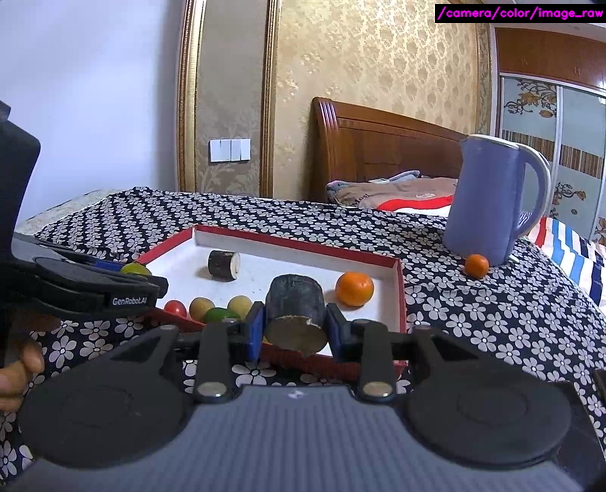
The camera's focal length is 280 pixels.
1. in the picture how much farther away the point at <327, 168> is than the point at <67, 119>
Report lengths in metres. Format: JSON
{"answer_m": 0.524}
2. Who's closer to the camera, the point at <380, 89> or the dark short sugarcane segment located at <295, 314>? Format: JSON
{"answer": "dark short sugarcane segment located at <295, 314>"}
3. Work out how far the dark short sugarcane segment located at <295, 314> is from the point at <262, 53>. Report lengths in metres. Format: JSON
{"answer_m": 1.224}
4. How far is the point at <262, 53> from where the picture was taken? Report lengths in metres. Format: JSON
{"answer_m": 1.014}
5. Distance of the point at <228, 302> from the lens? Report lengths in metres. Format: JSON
{"answer_m": 0.319}
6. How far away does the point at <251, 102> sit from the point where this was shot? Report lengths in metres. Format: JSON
{"answer_m": 1.079}
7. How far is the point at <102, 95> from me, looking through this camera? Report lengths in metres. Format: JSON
{"answer_m": 0.805}
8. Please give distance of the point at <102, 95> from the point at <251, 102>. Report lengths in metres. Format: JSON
{"answer_m": 0.630}
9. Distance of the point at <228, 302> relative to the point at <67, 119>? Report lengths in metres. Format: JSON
{"answer_m": 1.050}
